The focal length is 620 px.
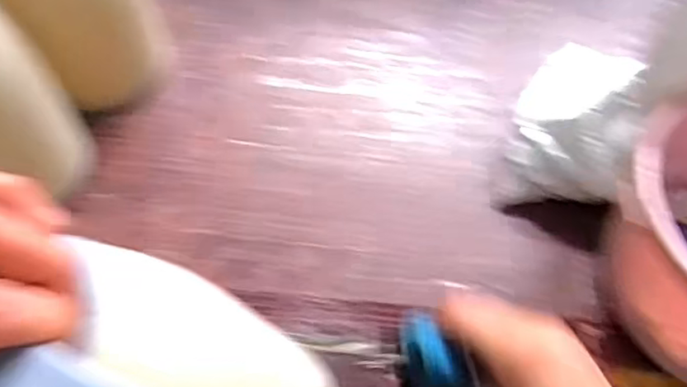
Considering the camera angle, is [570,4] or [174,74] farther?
[570,4]

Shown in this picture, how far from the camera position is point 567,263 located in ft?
1.745

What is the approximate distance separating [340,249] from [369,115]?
15.3 centimetres

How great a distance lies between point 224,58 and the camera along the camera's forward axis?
26.01 inches

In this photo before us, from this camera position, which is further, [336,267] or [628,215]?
[336,267]

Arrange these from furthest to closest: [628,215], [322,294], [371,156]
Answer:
[371,156]
[322,294]
[628,215]

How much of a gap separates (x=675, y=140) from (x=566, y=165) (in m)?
0.133

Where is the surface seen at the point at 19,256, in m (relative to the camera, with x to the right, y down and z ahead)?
(-0.102, 0.020, 0.199)

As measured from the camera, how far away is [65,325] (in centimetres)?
21.1

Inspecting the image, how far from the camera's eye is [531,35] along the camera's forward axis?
0.677 m

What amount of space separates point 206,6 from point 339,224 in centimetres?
32.2

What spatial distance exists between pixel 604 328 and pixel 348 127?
294 mm

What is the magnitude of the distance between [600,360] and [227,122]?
40.0cm

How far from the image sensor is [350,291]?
0.525 m

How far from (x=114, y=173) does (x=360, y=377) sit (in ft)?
0.963

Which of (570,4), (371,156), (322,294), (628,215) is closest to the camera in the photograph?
(628,215)

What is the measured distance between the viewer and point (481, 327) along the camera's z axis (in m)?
0.328

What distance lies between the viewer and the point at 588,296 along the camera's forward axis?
51.5 centimetres

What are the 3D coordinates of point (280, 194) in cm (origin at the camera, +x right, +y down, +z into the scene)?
(-5.8, 0.0, 57.7)

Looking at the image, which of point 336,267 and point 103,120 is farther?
point 103,120

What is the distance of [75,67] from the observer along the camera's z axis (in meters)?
0.559

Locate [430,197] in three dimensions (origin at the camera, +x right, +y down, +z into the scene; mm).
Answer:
(79, 4, 566)

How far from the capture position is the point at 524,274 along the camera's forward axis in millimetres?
526
